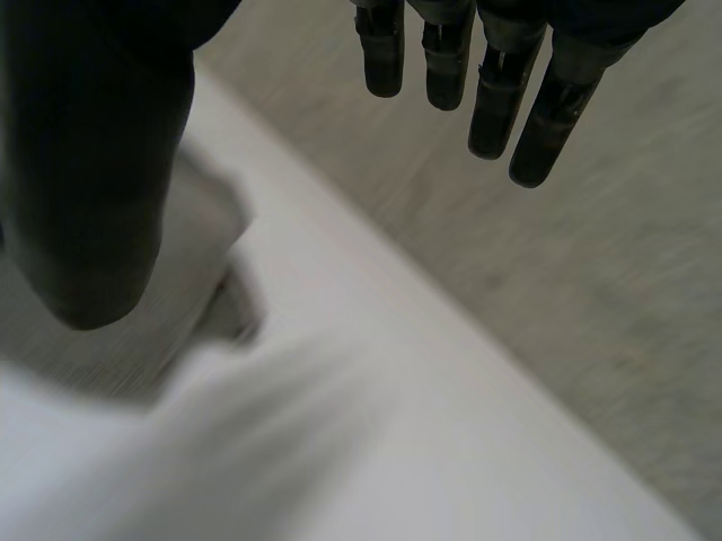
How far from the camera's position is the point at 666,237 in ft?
1.85

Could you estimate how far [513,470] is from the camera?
1.651 ft

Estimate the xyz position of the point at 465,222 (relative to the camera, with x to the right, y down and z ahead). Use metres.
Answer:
(0.167, -0.068, 0.685)

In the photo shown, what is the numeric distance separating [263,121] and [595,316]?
2.145ft

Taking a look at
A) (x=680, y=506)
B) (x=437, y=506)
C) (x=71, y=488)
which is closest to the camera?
(x=71, y=488)

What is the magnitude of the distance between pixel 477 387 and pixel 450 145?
1.175ft

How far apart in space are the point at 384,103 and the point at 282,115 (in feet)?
0.68

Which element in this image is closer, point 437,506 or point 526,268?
point 437,506

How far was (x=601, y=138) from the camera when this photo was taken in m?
0.59

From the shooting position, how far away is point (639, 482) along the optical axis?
60.6 cm

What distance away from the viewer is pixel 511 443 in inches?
21.00

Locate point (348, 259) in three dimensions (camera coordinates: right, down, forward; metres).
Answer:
(-0.013, -0.010, 0.635)

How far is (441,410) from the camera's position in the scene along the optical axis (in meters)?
0.51

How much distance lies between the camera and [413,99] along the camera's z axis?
0.70 m

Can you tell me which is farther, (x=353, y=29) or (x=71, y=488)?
(x=353, y=29)

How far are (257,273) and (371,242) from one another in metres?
0.24

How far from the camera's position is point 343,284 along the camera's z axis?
0.59 metres

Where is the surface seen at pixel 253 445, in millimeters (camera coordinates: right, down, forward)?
(-87, 150, 371)

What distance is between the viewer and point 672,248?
1.846 feet

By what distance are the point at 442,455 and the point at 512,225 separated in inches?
13.69

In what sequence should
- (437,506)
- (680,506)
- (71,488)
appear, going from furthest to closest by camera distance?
(680,506)
(437,506)
(71,488)

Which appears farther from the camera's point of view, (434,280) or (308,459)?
(434,280)

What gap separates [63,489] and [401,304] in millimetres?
431
